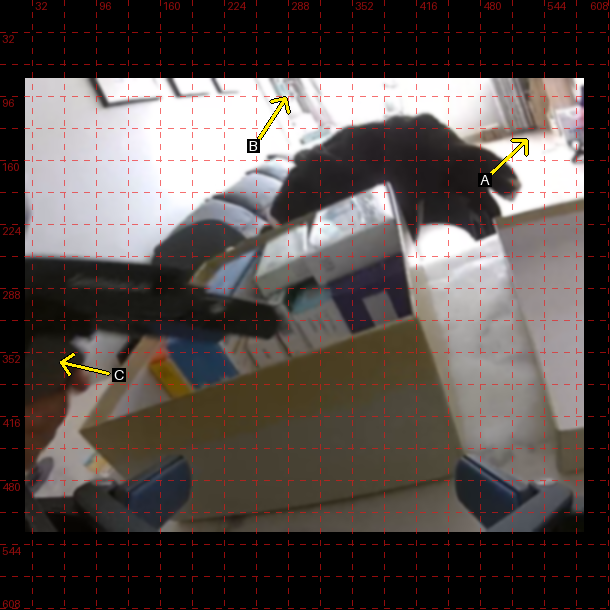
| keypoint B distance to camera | 3950 millimeters. |
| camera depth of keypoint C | 179 millimeters. |
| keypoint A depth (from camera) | 3633 millimeters. |
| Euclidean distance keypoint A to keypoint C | 4578 millimeters. |
